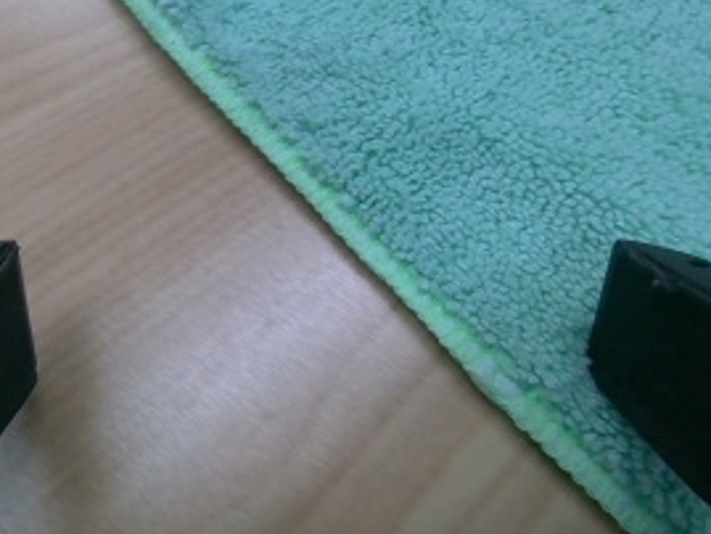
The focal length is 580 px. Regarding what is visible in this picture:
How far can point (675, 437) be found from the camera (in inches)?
3.14

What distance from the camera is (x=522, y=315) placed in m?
0.107

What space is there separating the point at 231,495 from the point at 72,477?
1.03 inches

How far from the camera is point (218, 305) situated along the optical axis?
101 mm

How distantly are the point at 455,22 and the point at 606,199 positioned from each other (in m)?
0.056

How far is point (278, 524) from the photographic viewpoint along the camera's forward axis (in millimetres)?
89

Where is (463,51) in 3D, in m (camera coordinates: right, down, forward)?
(0.023, -0.047, 0.130)

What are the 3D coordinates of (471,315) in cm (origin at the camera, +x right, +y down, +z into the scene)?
(2.0, 0.9, 10.6)

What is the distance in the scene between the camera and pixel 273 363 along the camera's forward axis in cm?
9.8

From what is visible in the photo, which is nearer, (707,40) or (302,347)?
(302,347)

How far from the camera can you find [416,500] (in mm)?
92

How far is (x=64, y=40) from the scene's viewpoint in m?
0.122

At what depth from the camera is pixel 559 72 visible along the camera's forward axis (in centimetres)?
13.0

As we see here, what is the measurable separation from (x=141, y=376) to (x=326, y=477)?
35 mm

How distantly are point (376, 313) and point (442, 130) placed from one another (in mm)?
42

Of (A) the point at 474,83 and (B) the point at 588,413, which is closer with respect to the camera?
(B) the point at 588,413

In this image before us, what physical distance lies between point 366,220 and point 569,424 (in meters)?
0.049

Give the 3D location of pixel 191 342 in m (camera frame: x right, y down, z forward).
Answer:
(-0.029, 0.013, 0.098)

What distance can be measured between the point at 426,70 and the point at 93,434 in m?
0.099

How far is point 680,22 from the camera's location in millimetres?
127
